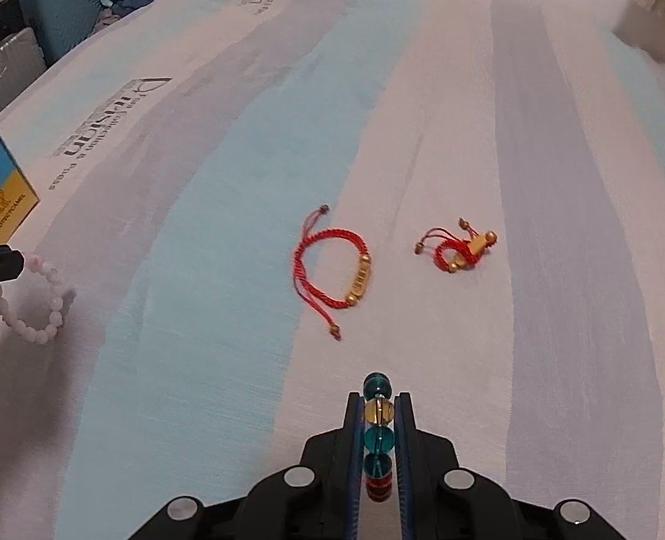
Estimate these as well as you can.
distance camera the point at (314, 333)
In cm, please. The camera is 24.5 cm from the point at (314, 333).
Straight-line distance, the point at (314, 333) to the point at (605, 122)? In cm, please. About 56.7 cm.
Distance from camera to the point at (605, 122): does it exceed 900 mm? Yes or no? no
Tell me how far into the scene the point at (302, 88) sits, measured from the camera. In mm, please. 446 mm or so.
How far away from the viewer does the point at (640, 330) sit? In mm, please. The point at (640, 330) sits about 243 mm away.
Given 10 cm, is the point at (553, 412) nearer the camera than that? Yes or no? no
